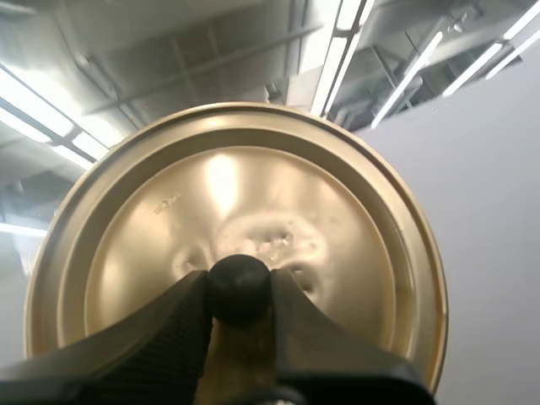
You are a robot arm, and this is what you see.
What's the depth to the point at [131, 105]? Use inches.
About 85.2 in.
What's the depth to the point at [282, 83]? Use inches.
About 95.7 in.
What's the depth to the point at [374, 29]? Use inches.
About 81.4 in.
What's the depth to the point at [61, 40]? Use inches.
About 62.9 in.
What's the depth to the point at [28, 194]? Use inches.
About 106.1 in.
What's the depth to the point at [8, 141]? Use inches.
About 82.0 in.
